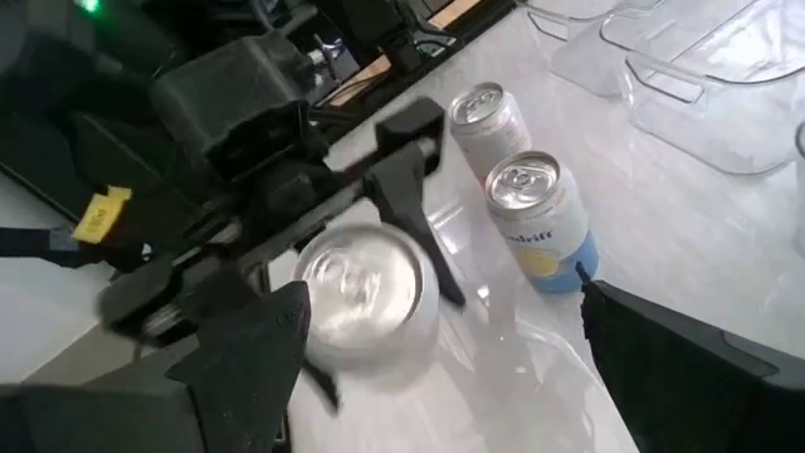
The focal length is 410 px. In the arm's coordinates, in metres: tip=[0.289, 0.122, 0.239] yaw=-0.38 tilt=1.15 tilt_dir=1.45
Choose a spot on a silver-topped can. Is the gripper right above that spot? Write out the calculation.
Silver-topped can: at (535, 205)
Going straight down, the gripper lands: below the picture
Offset right in the picture ~ 0.010 m
Offset up in the picture ~ 0.136 m
Picture right, in the arm's axes = (cos(yaw), sin(yaw)) = (cos(-0.38), sin(-0.38)) = (0.929, -0.371)
Picture up, in the arm's axes = (-sin(yaw), cos(yaw)) = (0.371, 0.929)
Move = offset right * picture right + offset up * picture up = 0.010 * (0.929, -0.371) + 0.136 * (0.371, 0.929) = (0.060, 0.123) m
Goal = tip + move = (0.289, 0.122) + (0.060, 0.123) = (0.349, 0.245) m
Length of the move = sqrt(0.060**2 + 0.123**2) = 0.137 m
Lined up (within 0.02 m)? 0.137 >= 0.02, so no
